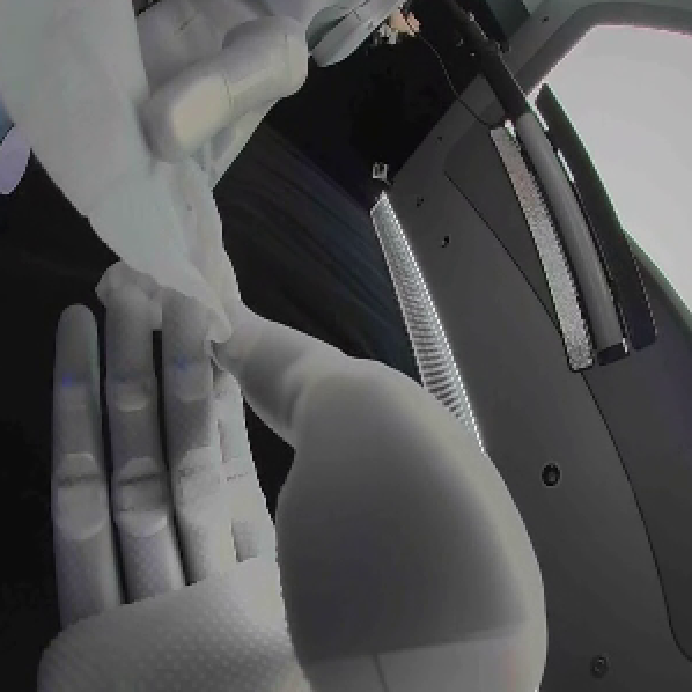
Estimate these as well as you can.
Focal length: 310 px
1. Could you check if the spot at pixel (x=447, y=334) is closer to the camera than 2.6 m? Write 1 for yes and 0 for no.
1
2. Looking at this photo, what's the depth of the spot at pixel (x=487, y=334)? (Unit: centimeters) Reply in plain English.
The camera is separated from the spot at pixel (x=487, y=334) by 163.7 cm.
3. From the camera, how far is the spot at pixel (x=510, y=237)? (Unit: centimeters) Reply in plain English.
The estimated depth of the spot at pixel (x=510, y=237) from the camera is 169.6 cm.
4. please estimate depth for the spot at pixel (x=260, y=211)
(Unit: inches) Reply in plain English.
The distance from the camera to the spot at pixel (x=260, y=211) is 55.0 in.
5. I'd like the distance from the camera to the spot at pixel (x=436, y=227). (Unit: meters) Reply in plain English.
From the lens, the spot at pixel (x=436, y=227) is about 2.176 m away.
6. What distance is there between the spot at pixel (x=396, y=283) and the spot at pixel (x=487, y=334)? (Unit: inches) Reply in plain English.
As the crow flies, the spot at pixel (x=396, y=283) to the spot at pixel (x=487, y=334) is 30.5 in.
